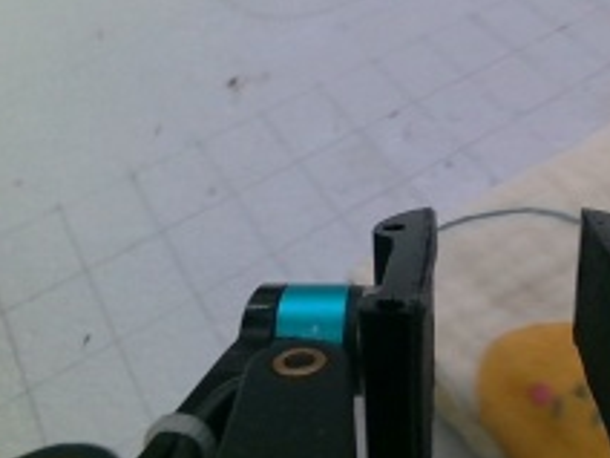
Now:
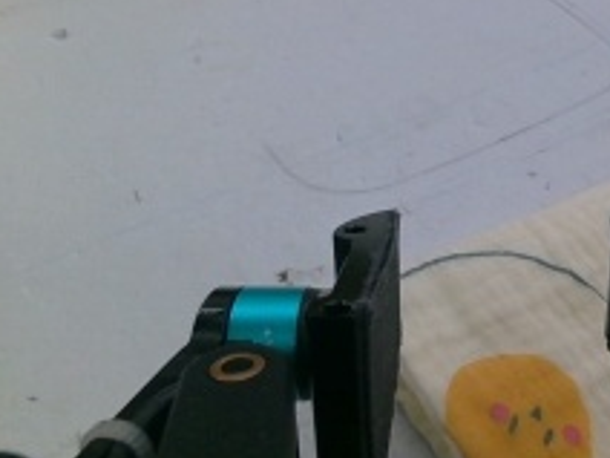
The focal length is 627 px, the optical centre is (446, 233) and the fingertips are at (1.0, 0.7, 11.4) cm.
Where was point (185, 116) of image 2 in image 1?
out of view
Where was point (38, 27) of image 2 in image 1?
out of view
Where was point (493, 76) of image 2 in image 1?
out of view
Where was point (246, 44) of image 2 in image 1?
out of view
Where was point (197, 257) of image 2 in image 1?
[155, 75]
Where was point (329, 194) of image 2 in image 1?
[275, 20]
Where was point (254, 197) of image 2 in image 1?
[206, 27]
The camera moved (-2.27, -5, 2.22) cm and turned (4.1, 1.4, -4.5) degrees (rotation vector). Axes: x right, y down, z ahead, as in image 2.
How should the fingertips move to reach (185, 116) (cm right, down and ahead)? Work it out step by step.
In image 1: out of view, so can't triangulate
Estimated depth ≈ 21.5 cm
Right of the camera = (x − centre x) × depth / focal length = (185 − 446) × 21.5 / 627 = -8.9 cm
Down from the camera = (y − centre y) × depth / focal length = (116 − 233) × 21.5 / 627 = -4.0 cm
From the fingertips = (right, down, depth) − fingertips = (-8.9, -4.0, 21.5) − (1.0, 0.7, 11.4) = (-9.9, -4.7, 10.1) cm
Between the fingers? no
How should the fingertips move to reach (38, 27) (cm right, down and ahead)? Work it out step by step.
In image 1: out of view, so can't triangulate
Estimated depth ≈ 24.6 cm
Right of the camera ≈ -16.2 cm
Down from the camera ≈ -8.2 cm
From the fingertips = (right, down, depth) − fingertips = (-16.2, -8.2, 24.6) − (1.0, 0.7, 11.4) = (-17.2, -8.9, 13.2) cm
Between the fingers? no
